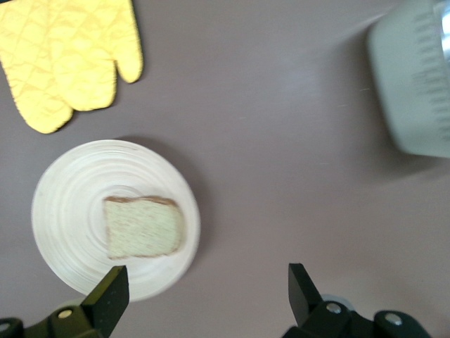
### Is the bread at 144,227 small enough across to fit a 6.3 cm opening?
no

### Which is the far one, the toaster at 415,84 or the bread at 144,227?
bread

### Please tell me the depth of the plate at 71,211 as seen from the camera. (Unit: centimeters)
50.7

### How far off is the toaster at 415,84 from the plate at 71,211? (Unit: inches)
24.0

